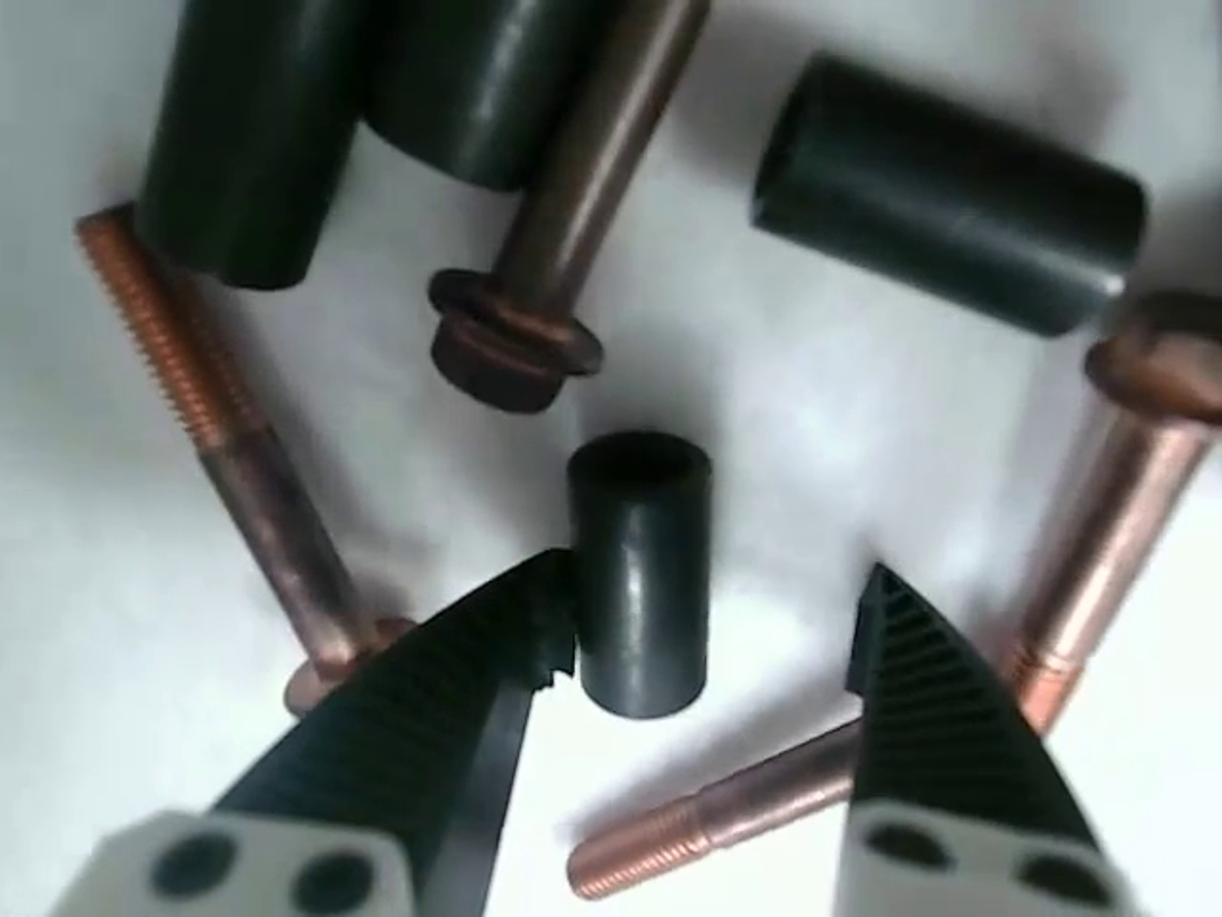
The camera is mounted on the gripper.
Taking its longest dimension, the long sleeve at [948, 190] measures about 0.04m.
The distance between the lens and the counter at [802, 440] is 0.12m.
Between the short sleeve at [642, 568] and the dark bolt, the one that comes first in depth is the dark bolt.
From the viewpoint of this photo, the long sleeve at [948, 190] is 0.09m away.
